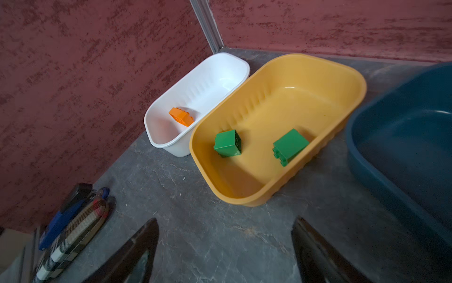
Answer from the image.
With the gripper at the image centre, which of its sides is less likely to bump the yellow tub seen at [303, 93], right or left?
left
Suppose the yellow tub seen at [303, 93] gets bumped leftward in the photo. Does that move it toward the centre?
yes
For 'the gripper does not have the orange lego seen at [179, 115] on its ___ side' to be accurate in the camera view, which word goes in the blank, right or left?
right
